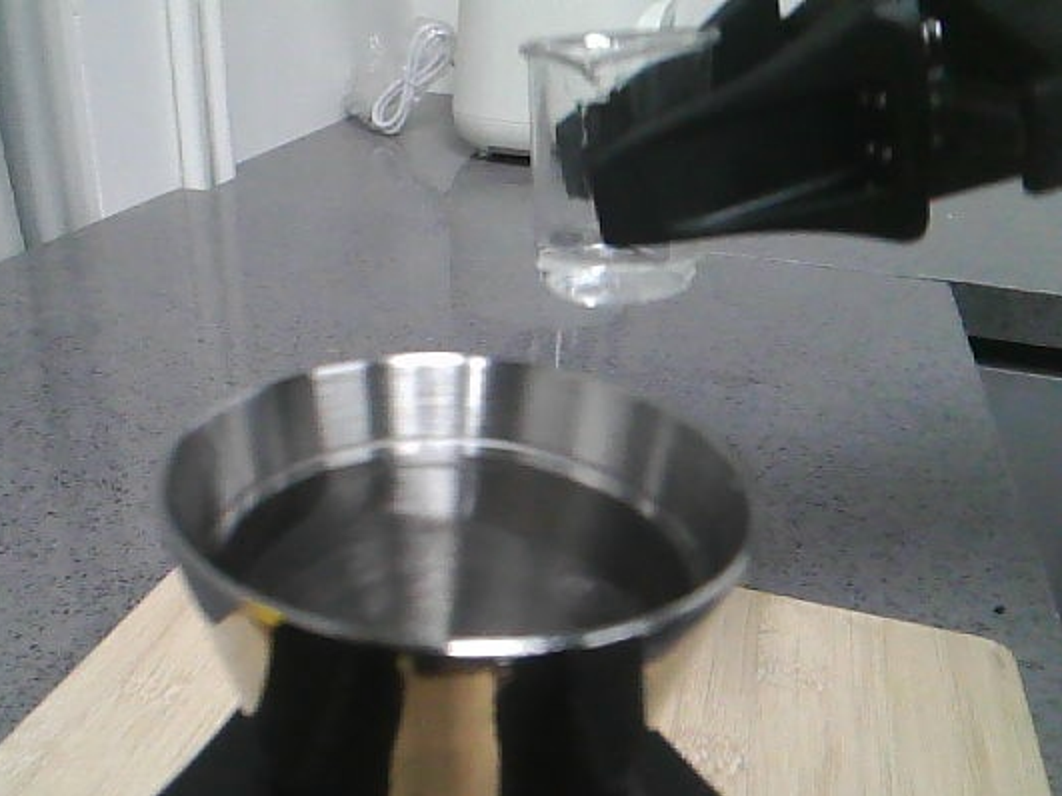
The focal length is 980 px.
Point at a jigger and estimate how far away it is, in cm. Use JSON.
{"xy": [463, 545], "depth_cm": 9.8}
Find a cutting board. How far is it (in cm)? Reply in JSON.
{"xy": [871, 739], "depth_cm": 28.8}
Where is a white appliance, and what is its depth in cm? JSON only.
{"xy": [489, 105], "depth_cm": 97.7}
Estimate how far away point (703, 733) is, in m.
0.29
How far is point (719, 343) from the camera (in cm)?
59.9
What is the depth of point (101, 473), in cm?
44.2
